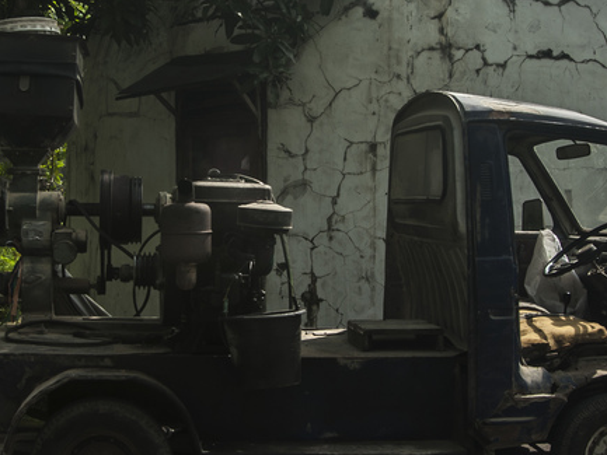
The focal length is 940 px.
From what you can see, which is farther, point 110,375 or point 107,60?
point 107,60

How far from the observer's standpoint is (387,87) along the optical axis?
6.95 m

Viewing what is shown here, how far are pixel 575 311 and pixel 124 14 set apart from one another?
3.91m

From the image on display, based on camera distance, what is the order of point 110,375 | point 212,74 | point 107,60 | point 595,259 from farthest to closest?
point 107,60 → point 212,74 → point 595,259 → point 110,375

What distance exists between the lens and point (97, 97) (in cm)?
819

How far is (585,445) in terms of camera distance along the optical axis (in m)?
4.34

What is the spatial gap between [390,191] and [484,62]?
2051 millimetres

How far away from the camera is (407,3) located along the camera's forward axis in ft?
22.9

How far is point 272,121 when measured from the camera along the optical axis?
7059mm

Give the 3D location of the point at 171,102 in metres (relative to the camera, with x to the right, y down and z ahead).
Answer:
(-1.07, -1.01, 7.55)

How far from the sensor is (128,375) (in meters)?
3.99

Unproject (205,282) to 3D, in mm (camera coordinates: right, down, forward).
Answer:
(-432, 239, 4084)

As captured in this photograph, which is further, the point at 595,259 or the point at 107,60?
the point at 107,60

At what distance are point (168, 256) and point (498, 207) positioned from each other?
150 centimetres

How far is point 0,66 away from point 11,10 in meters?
2.78

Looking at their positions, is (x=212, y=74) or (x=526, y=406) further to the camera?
(x=212, y=74)

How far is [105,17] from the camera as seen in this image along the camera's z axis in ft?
22.5

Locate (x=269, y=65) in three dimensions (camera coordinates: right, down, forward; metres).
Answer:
(-0.24, -1.14, 6.55)

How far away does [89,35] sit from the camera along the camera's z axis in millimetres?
7891

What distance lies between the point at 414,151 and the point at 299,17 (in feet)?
6.74

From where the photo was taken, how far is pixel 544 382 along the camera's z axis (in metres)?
4.32

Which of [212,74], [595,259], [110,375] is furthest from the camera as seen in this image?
[212,74]

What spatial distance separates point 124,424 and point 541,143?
117 inches
